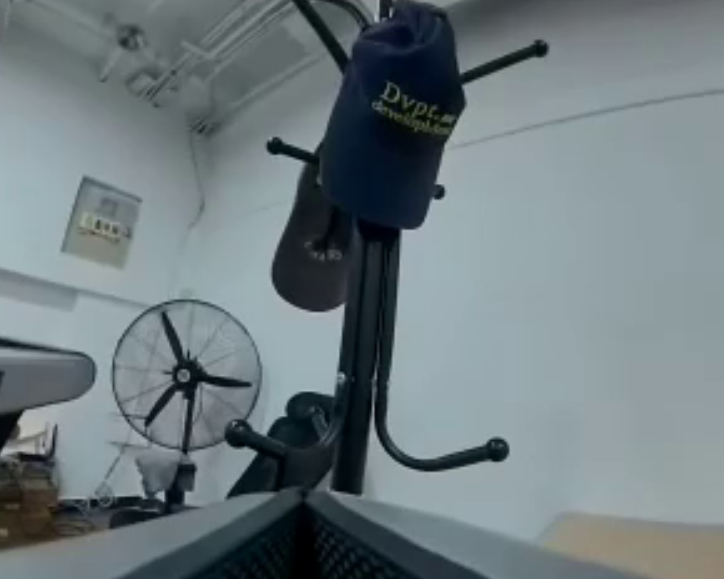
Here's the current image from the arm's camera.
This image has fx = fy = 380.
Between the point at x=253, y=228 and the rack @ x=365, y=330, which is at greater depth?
point at x=253, y=228

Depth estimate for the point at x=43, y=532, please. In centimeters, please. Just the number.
135

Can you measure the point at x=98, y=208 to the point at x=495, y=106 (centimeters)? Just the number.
236

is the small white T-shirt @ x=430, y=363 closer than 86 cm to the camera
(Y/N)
not in view

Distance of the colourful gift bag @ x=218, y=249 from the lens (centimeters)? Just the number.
not in frame

